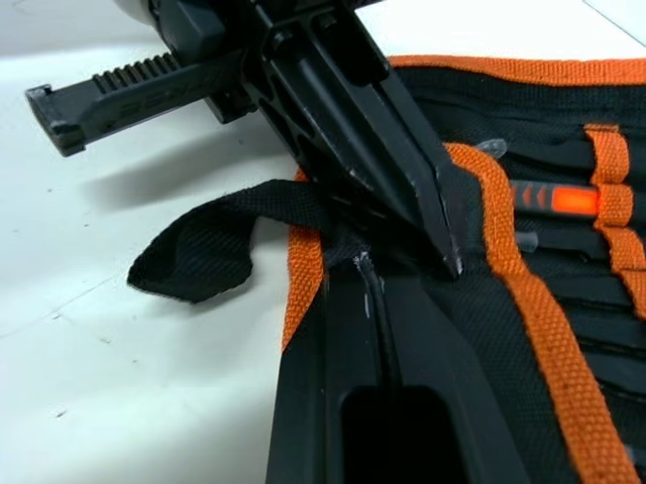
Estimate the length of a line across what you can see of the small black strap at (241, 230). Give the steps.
Actual size ~ 5.0 cm
Edge pixels: (143, 290), (313, 188)
Size in the image = sqrt((313 - 143)**2 + (290 - 188)**2) = 198 px
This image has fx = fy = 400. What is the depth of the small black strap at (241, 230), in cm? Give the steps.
Distance = focal length * actual size / size in the image = 400 * 5.0 / 198 = 10.1 cm
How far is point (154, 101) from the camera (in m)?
0.094
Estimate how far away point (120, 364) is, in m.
0.092
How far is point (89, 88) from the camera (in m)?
0.086
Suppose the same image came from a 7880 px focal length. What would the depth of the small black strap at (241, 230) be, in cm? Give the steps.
Distance = focal length * actual size / size in the image = 7880 * 5.0 / 198 = 199.0 cm
